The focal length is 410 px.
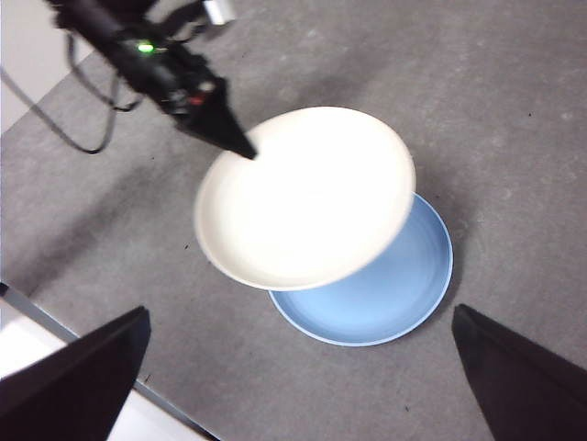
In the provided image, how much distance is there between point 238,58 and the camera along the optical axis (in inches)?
27.88

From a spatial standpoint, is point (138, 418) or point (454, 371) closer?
point (454, 371)

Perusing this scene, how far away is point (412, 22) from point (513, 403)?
0.678 meters

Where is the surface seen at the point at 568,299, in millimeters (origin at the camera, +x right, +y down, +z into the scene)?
(253, 76, 393)

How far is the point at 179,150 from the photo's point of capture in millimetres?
620

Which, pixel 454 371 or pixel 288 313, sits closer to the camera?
pixel 454 371

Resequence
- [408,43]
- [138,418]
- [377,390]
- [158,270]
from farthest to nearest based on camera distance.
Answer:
1. [408,43]
2. [158,270]
3. [138,418]
4. [377,390]

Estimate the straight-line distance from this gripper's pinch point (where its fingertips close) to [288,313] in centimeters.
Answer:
30.9

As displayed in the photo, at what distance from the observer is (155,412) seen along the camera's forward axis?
423 mm

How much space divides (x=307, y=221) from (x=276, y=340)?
0.451ft

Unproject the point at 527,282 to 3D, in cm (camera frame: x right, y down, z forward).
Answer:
(22.4, 6.3, 41.1)

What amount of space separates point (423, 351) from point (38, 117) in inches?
29.41

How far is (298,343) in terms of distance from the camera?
1.406 feet

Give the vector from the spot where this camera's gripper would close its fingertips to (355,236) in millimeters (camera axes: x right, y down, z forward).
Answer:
(47, -14, 238)

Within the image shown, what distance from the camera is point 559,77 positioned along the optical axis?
1.757 ft

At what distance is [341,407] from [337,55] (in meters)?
0.512

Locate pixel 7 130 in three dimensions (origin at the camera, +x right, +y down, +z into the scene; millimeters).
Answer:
(-526, -158, 744)

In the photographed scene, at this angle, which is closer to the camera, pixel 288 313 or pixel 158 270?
pixel 288 313

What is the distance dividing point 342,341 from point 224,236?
15.2 cm

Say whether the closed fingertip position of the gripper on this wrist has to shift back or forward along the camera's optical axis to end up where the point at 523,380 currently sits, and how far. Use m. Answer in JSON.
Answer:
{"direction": "back", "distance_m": 0.034}

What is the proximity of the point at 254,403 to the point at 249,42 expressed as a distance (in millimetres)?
586

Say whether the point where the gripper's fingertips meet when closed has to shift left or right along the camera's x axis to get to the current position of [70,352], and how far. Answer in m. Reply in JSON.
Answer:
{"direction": "left", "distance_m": 0.053}

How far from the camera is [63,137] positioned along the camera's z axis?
69.5cm

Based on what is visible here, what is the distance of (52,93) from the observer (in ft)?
2.548

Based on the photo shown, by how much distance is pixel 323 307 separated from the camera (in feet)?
1.436

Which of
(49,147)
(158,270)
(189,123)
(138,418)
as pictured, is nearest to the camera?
(189,123)

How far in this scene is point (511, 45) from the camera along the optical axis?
585 mm
